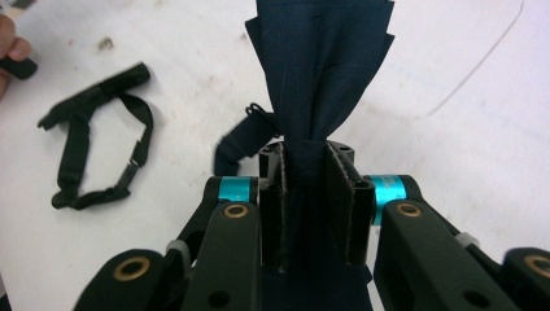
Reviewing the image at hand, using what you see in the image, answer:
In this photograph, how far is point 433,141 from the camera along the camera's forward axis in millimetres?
172

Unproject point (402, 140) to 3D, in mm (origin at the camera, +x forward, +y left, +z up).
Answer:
(177, -80, 9)

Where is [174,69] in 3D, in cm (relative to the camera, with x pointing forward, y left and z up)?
(25.3, 9.0, 7.7)

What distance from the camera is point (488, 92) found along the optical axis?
0.177m

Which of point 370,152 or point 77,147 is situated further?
point 77,147

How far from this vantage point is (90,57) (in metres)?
0.289

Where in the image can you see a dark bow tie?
(321,71)

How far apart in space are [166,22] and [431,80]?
25.1 cm

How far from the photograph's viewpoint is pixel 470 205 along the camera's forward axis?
0.153 metres

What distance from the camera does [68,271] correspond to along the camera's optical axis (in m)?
0.190

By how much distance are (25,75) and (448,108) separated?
395 mm

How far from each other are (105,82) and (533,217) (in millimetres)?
310

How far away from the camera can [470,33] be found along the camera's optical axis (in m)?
0.199

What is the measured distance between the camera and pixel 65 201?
8.08 inches

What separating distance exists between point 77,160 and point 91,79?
0.096 metres

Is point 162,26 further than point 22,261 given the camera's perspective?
Yes

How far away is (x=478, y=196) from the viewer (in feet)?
0.504

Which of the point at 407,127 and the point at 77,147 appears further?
the point at 77,147
